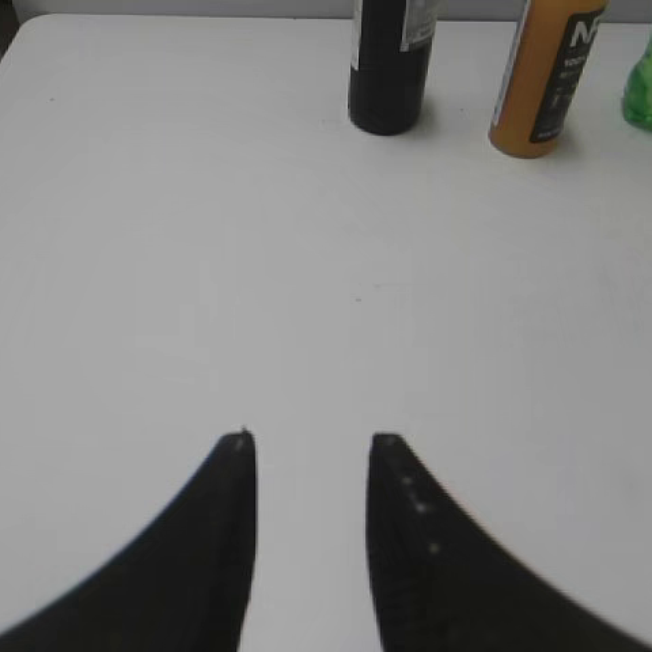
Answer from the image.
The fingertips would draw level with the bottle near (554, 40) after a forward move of 39.0 centimeters.
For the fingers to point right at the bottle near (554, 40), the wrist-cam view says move up.
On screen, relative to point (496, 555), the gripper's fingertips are higher.
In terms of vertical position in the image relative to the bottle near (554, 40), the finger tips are further down.
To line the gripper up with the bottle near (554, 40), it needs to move 16.8 centimeters to the right.
